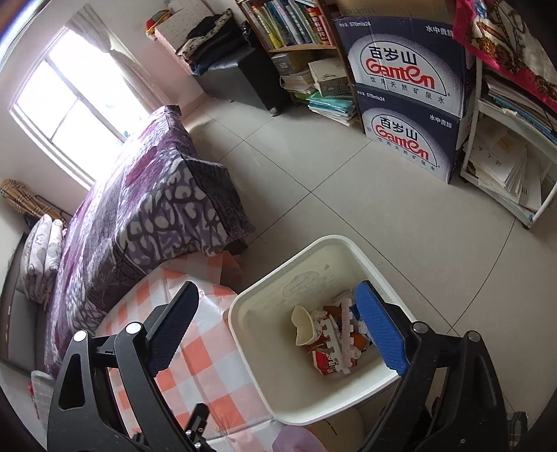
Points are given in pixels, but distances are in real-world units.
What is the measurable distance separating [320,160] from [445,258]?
1.797 ft

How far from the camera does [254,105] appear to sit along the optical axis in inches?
42.95

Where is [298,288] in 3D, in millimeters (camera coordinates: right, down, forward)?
(35, 108, 371)

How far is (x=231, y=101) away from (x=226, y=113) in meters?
0.21

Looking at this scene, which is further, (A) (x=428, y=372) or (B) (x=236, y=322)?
(B) (x=236, y=322)

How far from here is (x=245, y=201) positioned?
32.58 inches

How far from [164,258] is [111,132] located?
7.487 ft

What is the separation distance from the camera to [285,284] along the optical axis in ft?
1.12

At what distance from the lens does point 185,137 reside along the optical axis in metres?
0.69

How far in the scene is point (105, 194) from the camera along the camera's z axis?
0.77 metres

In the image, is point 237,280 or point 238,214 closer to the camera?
point 238,214

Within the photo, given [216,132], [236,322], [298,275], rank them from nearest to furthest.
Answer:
[236,322]
[298,275]
[216,132]

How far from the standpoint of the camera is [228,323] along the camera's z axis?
0.30 meters

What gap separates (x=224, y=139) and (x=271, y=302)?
111.7 centimetres

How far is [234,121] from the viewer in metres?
1.28

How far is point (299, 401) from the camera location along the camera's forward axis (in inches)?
9.89

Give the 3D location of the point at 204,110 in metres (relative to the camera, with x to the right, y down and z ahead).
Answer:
(-0.718, -1.133, 1.773)
